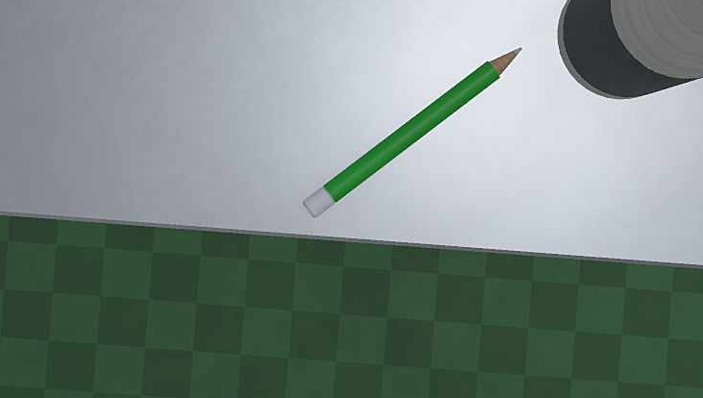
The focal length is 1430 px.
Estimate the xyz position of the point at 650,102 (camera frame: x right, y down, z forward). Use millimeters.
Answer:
(156, -50, 746)

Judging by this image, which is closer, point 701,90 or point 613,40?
point 613,40

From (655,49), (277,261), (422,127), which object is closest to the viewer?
(655,49)

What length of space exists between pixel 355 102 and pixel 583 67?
11.7 centimetres

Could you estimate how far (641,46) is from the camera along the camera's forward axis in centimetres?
60.5

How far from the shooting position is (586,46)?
0.686m

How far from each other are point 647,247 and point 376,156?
0.492 ft

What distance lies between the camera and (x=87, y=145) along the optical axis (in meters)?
0.730

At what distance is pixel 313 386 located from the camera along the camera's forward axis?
1.488 m

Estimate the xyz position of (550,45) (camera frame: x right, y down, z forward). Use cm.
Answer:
(10.3, -8.0, 74.3)

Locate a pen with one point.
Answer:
(408, 135)

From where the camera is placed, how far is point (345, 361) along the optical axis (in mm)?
1490

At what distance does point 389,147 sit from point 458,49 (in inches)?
2.51

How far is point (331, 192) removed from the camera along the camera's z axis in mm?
726

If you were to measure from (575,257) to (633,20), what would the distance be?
0.177 metres

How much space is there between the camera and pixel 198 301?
148.2cm

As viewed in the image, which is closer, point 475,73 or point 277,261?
point 475,73

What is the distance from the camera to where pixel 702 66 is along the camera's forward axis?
23.70 inches
